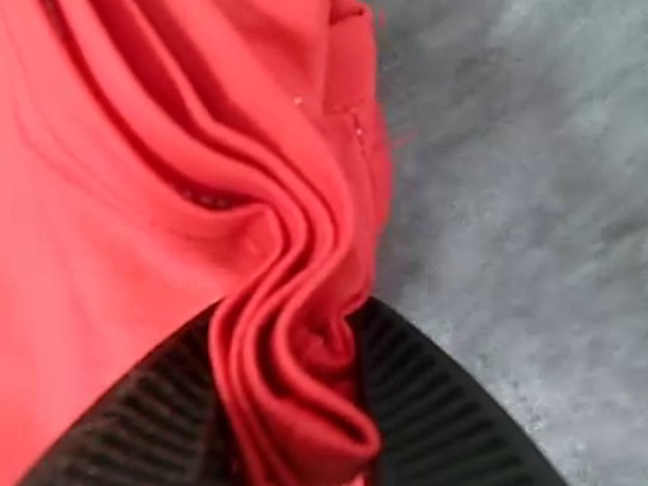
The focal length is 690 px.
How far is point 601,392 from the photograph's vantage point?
0.16 meters

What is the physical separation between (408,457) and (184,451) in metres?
0.03

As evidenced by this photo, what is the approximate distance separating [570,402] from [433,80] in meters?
0.08

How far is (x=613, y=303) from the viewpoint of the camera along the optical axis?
0.487 feet

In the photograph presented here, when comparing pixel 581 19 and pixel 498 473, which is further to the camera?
pixel 581 19

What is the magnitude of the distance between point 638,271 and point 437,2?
0.230 ft

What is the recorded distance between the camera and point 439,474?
0.09 meters

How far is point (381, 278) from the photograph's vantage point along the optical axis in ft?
0.49

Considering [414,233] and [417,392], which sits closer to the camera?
[417,392]

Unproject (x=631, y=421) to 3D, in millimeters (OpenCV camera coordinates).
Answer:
(70, 40, 158)

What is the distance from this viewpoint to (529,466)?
0.288ft

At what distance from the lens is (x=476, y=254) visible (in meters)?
0.15

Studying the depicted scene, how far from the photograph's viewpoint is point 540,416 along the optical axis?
0.524ft

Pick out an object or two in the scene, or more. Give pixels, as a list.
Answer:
- red shirt [66, 162]

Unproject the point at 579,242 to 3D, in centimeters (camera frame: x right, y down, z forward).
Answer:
(5.4, 0.0, 14.4)

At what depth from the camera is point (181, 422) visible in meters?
0.10

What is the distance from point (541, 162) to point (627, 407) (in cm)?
6.2

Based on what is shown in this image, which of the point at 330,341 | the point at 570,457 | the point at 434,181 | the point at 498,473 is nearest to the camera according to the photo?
the point at 498,473
